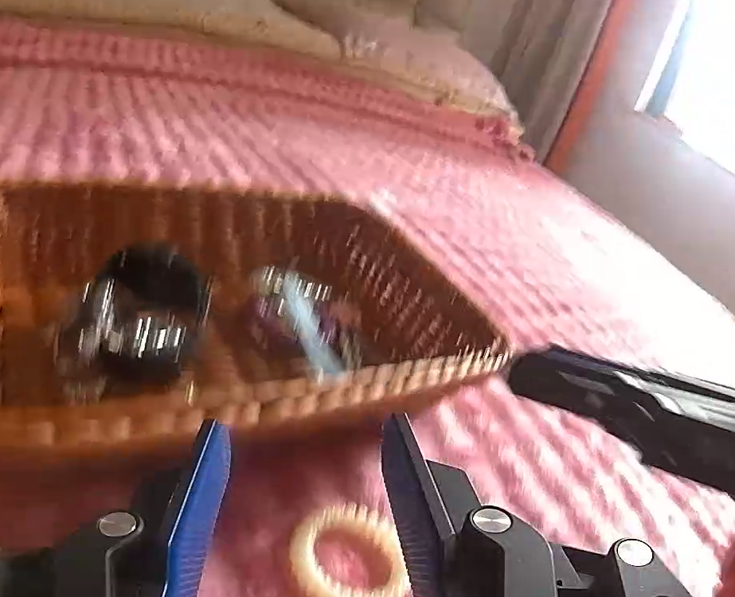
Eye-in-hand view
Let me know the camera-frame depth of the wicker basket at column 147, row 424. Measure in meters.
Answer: 0.137 m
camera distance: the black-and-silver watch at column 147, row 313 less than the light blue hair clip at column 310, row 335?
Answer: Yes
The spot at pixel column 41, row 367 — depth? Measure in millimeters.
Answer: 193 mm
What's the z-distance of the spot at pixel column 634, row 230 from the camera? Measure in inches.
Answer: 73.5 in
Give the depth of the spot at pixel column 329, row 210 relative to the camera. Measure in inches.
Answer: 13.9 in
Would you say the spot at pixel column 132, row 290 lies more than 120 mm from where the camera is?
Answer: Yes
